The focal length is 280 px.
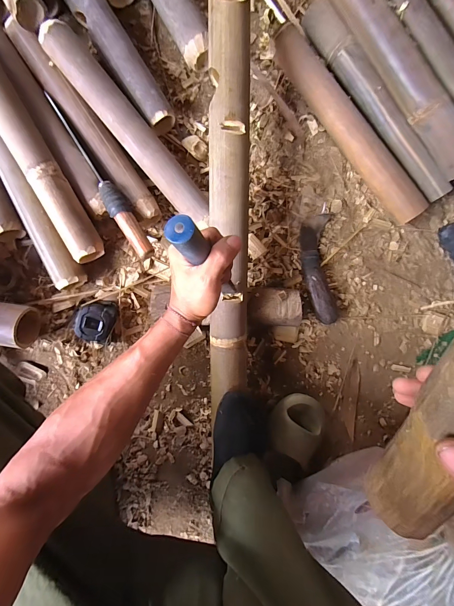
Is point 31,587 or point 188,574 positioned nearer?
point 31,587

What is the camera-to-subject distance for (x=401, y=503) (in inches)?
9.08

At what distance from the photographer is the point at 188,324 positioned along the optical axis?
31.1cm

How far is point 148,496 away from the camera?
0.560 metres

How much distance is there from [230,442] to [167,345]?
0.235 m

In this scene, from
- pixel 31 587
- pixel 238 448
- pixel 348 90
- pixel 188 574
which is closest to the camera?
pixel 31 587

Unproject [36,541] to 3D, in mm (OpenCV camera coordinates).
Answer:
(-155, 194, 232)

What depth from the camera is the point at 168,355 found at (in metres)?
0.311

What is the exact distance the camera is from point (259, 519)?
29.6 cm

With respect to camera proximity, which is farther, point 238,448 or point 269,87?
point 269,87

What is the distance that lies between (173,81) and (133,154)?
18.7 centimetres

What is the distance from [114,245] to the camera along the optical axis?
54.1 centimetres

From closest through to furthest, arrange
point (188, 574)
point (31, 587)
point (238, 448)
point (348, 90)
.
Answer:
1. point (31, 587)
2. point (188, 574)
3. point (238, 448)
4. point (348, 90)

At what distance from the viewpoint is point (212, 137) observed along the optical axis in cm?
44.0

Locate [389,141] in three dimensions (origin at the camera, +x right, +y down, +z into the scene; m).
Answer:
(0.307, -0.304, 0.536)

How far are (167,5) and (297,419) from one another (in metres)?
0.778

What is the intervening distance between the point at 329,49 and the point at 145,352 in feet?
2.055

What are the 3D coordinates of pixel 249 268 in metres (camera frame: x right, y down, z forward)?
(0.045, -0.069, 0.564)

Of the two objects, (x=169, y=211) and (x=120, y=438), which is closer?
(x=120, y=438)

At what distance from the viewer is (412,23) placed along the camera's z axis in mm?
464

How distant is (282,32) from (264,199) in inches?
11.10

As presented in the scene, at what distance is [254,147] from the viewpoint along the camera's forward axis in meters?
0.556

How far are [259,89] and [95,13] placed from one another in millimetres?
301
